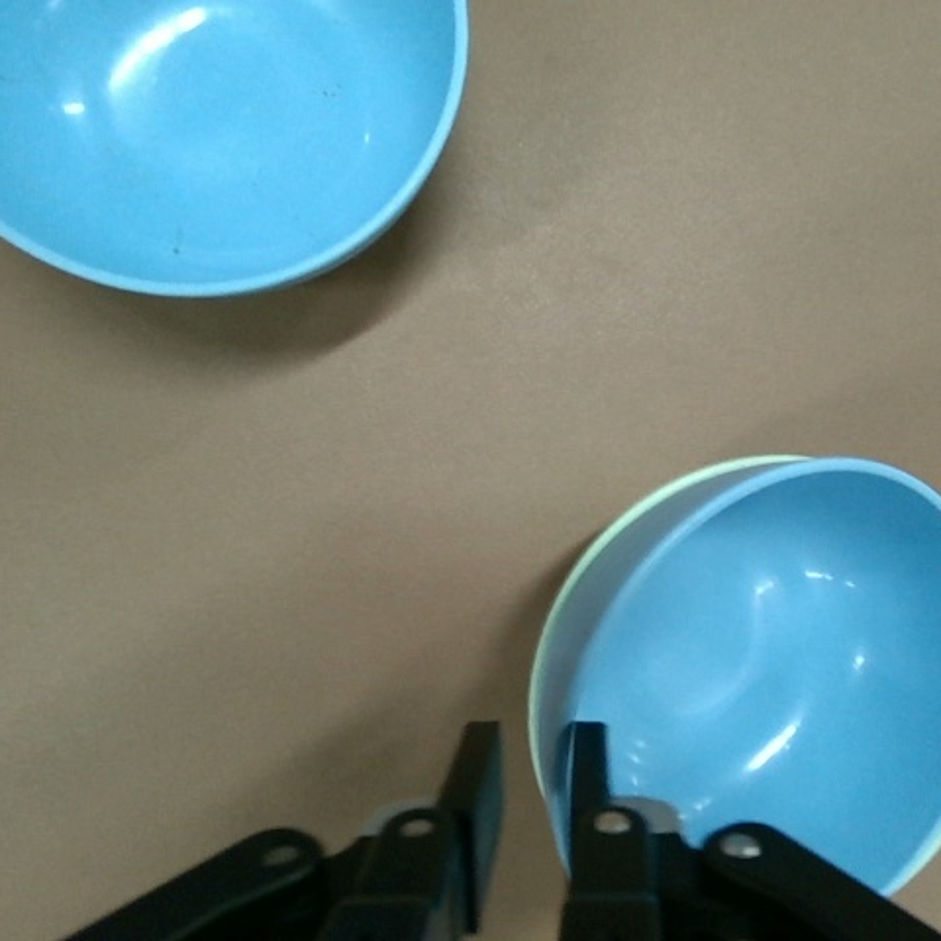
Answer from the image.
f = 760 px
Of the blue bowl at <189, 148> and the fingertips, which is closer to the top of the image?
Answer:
the blue bowl at <189, 148>
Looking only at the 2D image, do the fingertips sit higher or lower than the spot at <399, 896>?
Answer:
higher
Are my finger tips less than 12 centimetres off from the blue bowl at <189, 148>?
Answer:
no
